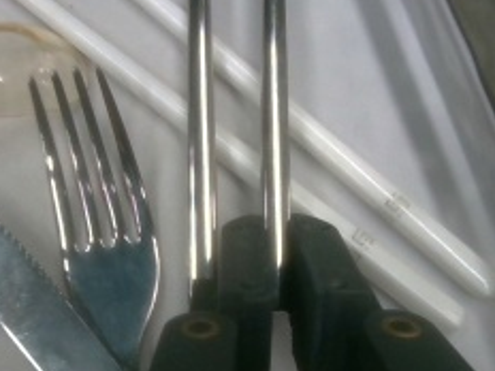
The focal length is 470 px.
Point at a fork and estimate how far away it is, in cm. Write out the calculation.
Location: (109, 256)
Endpoints: (59, 229), (147, 213)
Span in pixels = sqrt((147 - 59)**2 + (229 - 213)**2) = 89 px
True span ~ 2.3 cm
Distance from the camera = focal length * true span / span in pixels = 470 * 2.3 / 89 = 12.1 cm
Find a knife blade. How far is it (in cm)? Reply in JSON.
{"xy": [54, 335], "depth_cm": 10.7}
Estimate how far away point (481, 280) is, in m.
0.12
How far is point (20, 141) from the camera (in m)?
0.12
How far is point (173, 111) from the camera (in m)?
0.12
